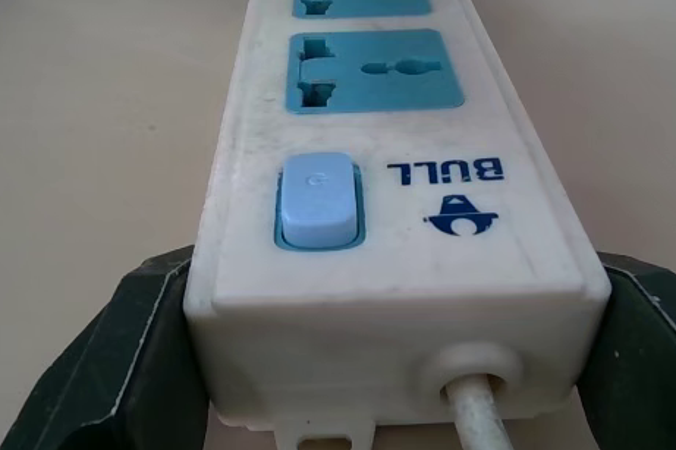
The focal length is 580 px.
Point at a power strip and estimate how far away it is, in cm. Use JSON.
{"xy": [393, 245], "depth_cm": 7.7}
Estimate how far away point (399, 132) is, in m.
0.097
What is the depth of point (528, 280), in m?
0.073
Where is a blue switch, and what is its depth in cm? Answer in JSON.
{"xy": [318, 201], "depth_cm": 7.9}
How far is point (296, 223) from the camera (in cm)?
7.7
